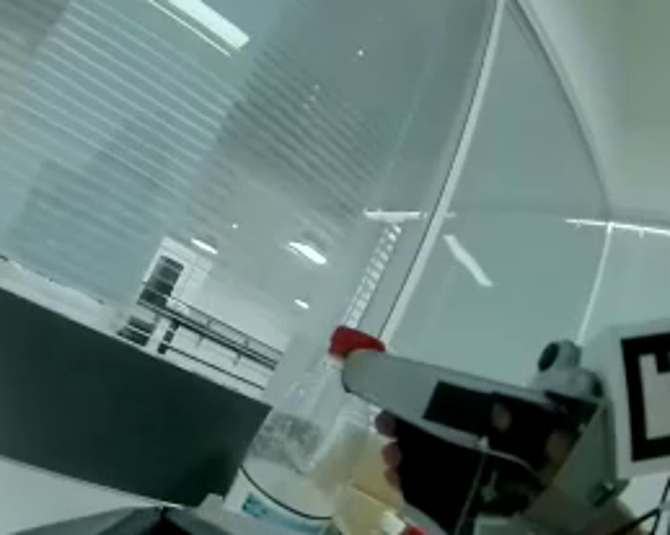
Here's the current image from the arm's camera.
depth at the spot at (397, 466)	0.234 meters
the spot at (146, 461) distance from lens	0.528 meters
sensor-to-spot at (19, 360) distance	0.383 meters
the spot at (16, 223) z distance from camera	0.428 meters
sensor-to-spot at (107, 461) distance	0.483 meters
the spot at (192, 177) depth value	0.610 meters
